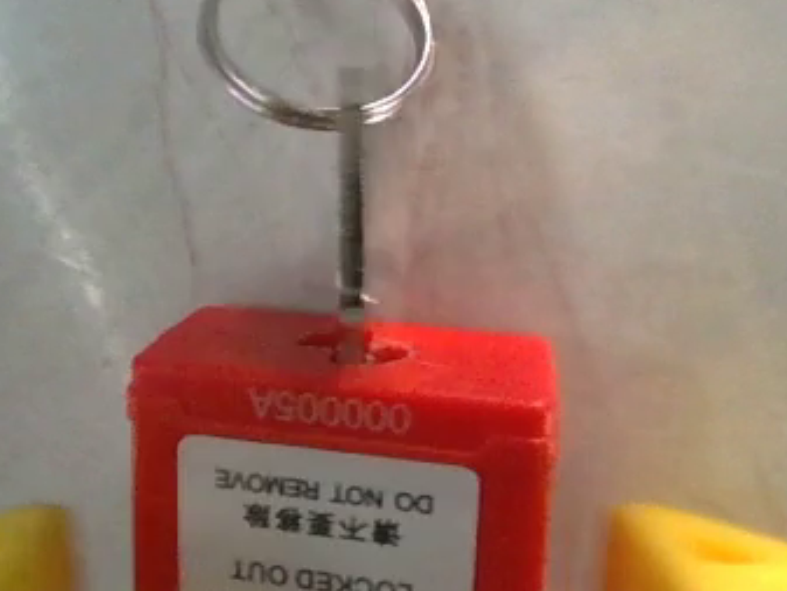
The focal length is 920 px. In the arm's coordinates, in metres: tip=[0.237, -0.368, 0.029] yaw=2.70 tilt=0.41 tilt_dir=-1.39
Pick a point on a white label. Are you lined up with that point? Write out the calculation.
White label: pixel (328, 561)
Going straight down, the gripper lands at: (340, 560)
Gap right in the picture ≈ 0.002 m
Gap up in the picture ≈ 0.009 m
Picture right, in the arm's axes = (cos(yaw), sin(yaw)) = (cos(2.70), sin(2.70)) = (-0.904, 0.427)
Picture up, in the arm's axes = (-sin(yaw), cos(yaw)) = (-0.427, -0.904)
Move = gap right * picture right + gap up * picture up = 0.002 * (-0.904, 0.427) + 0.009 * (-0.427, -0.904) = (-0.006, -0.007) m
Goal = tip + move = (0.237, -0.368) + (-0.006, -0.007) = (0.231, -0.375) m
Length of the move = sqrt((-0.006)^2 + (-0.007)^2) = 0.009 m
Lined up (within 0.02 m)? 0.009 < 0.02, so yes
